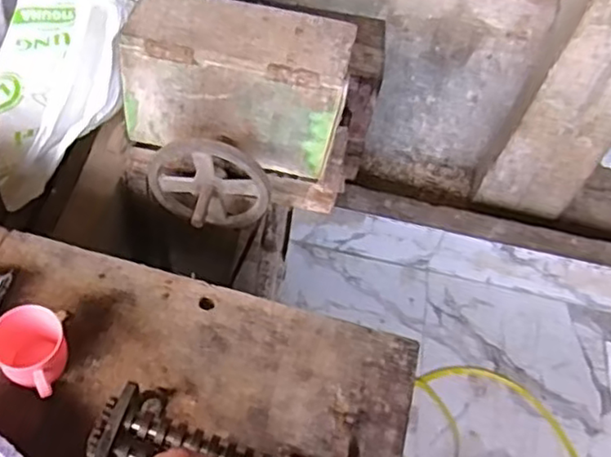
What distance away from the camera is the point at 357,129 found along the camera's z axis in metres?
1.71

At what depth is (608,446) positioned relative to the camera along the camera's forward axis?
1.67 metres

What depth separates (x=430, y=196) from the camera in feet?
6.77

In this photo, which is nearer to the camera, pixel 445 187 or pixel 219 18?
pixel 219 18

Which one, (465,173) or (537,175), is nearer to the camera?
(537,175)

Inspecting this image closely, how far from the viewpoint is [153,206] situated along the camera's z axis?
122.9 centimetres

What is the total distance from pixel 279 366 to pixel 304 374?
0.095 ft

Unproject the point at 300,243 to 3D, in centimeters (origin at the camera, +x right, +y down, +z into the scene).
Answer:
(-2.1, 4.2, 181.3)

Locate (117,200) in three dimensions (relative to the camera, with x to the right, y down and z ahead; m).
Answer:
(-0.352, -0.052, 1.176)

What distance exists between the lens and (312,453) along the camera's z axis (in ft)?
2.25

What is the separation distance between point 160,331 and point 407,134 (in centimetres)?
148.2

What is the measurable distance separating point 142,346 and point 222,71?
1.519 feet

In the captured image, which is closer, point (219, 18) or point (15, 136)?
point (219, 18)

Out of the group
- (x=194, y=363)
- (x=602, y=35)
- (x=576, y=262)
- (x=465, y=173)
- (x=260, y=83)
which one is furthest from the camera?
(x=465, y=173)

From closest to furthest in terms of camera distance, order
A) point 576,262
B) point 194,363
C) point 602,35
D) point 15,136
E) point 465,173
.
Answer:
1. point 194,363
2. point 15,136
3. point 602,35
4. point 576,262
5. point 465,173

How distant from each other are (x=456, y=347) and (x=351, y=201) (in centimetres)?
46.3

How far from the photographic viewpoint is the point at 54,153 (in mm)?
1135

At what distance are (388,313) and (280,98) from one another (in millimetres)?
914

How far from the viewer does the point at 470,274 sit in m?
1.86

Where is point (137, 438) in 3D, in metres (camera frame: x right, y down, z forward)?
(-0.113, 0.141, 0.425)

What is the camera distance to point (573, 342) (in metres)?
1.84

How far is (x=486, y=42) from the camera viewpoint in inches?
70.32

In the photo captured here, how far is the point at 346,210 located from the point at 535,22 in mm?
685
